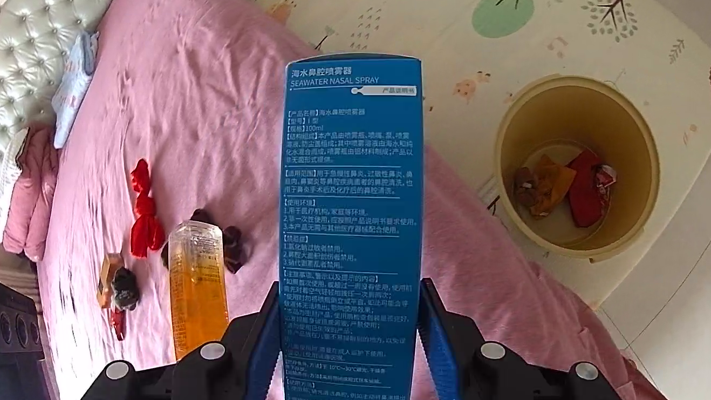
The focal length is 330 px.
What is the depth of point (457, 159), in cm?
76.1
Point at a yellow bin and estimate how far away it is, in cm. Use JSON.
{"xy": [576, 180], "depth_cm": 56.4}
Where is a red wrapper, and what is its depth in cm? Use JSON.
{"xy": [119, 326], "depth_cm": 50.6}
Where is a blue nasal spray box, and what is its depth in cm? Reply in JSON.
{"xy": [353, 253], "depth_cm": 10.1}
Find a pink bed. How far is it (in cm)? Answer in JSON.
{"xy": [180, 69], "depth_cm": 49.7}
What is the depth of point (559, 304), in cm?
27.4
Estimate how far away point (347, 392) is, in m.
0.100
